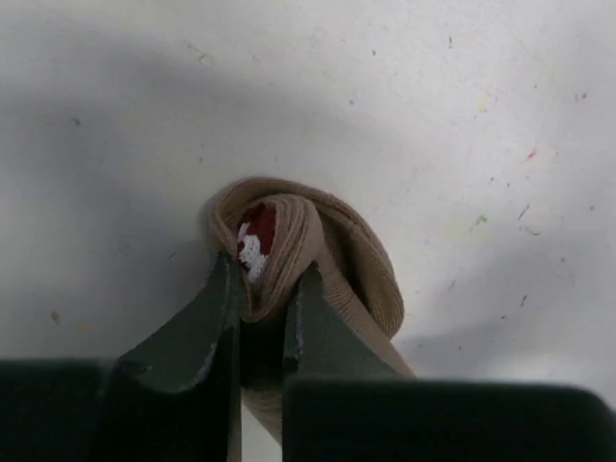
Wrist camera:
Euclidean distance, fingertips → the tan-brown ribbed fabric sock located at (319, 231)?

1.6 centimeters

